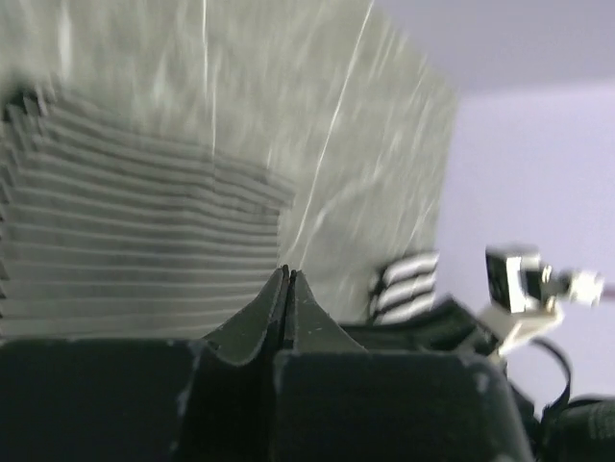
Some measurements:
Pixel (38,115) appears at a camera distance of 8.5 inches.
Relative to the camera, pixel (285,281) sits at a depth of 5.1 inches.
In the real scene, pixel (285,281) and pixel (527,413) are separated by 8.3 inches, point to point.
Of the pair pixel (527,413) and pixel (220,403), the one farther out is pixel (527,413).
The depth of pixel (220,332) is 3.4 inches.
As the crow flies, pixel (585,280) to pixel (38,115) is 13.5 inches.
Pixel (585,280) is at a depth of 9.1 inches.
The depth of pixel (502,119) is 26.9 inches.
